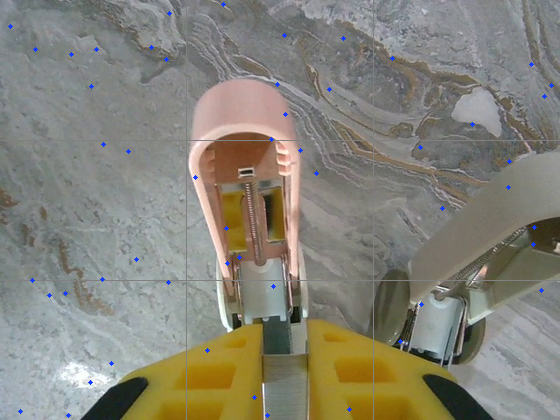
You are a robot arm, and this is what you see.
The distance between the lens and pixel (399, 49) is 140 mm.
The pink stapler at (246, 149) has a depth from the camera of 76 mm.
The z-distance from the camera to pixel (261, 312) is 105 mm.
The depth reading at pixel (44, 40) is 133 mm.
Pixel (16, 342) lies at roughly 120 mm from the camera.
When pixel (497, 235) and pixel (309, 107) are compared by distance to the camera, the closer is pixel (497, 235).
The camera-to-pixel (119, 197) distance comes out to 128 mm.
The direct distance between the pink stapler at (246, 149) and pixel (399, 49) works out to 100 mm.
